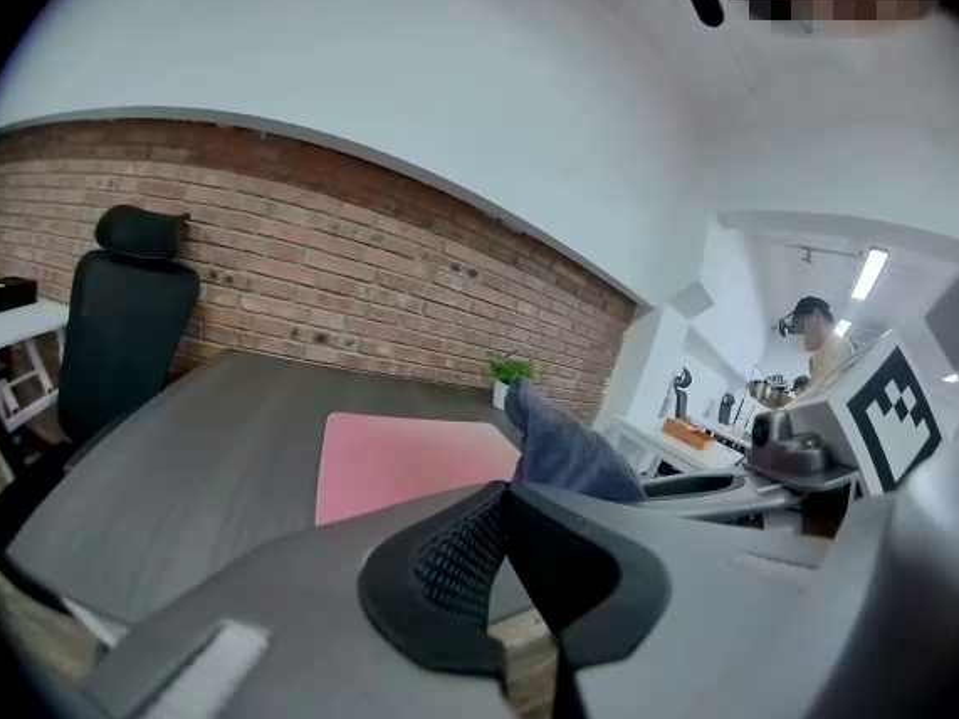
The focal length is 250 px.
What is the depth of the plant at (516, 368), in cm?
90.9
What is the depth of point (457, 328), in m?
0.963
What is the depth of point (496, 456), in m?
0.582
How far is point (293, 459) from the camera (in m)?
0.332
